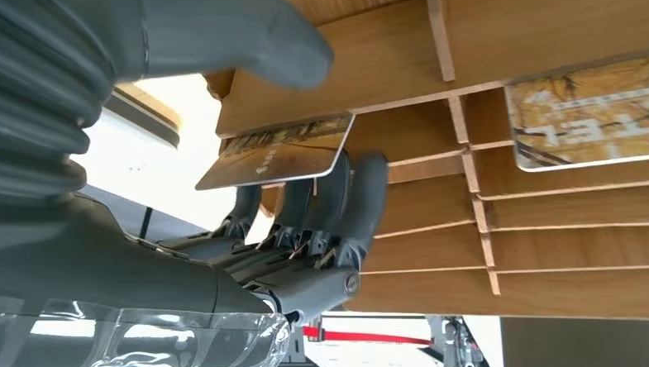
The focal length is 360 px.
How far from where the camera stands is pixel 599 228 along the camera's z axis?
165 millimetres

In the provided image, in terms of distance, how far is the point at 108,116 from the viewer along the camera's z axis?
9.98 inches

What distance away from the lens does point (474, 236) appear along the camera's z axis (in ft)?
0.61

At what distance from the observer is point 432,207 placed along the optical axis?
0.17 m

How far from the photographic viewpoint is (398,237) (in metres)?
0.20

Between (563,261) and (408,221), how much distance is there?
0.243ft

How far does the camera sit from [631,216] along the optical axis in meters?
0.14

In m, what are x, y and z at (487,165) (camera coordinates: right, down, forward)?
(0.071, -0.008, 0.153)

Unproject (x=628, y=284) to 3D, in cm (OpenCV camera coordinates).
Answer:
(14.8, 4.9, 16.9)

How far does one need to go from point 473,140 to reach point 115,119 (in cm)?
24.1

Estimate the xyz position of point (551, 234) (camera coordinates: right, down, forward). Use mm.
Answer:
(111, 25, 172)

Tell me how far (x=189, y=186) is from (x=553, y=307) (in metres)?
0.37

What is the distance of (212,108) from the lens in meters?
0.28

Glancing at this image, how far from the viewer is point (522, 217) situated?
0.16 m

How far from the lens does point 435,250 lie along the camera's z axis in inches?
7.60

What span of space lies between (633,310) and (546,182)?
3.50 inches

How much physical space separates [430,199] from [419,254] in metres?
0.04

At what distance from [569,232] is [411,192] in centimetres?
7.7
